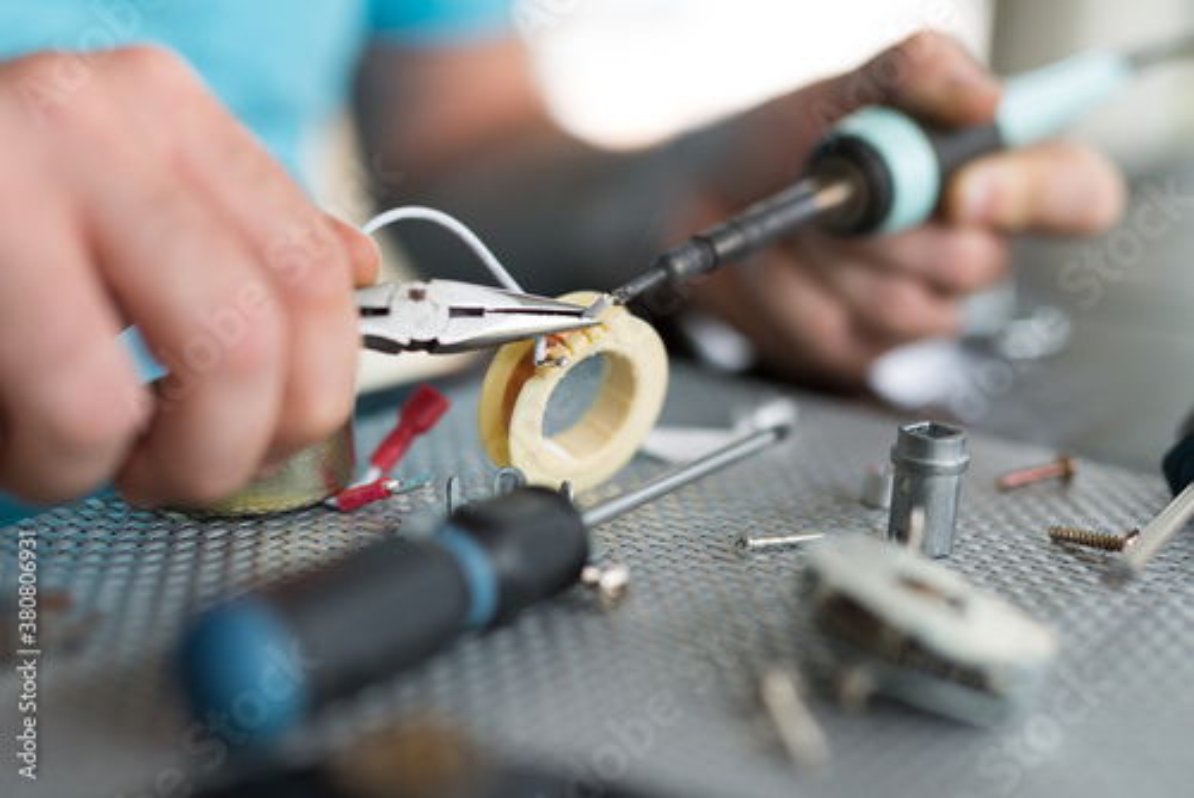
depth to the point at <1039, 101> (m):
0.46
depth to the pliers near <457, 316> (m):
0.31
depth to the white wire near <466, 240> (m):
0.35
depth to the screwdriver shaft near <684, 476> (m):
0.34
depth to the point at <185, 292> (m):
0.27
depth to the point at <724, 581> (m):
0.30
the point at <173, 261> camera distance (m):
0.27
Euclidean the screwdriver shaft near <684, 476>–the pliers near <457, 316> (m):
0.07
